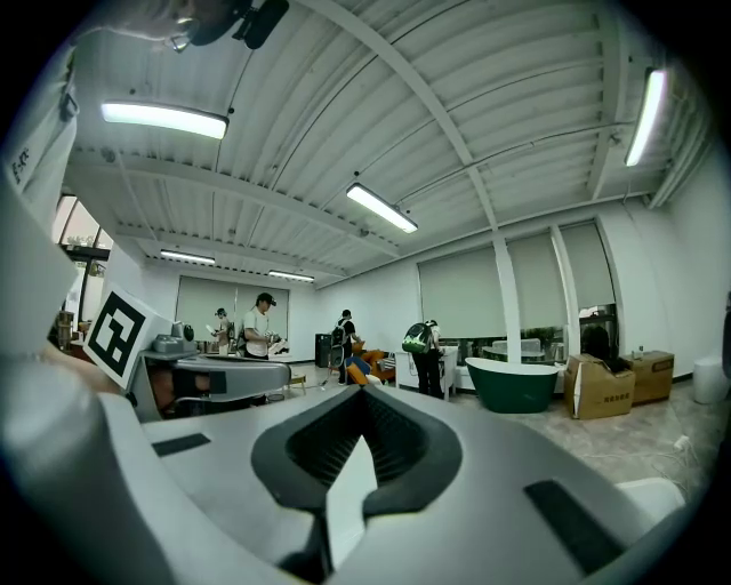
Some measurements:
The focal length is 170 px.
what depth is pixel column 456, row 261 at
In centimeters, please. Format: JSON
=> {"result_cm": 292.3}
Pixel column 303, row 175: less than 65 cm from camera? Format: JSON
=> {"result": false}
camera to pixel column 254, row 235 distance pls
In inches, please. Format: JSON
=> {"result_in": 102.5}
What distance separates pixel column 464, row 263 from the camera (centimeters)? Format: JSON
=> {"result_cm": 281.2}
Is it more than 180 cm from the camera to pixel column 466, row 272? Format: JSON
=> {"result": true}
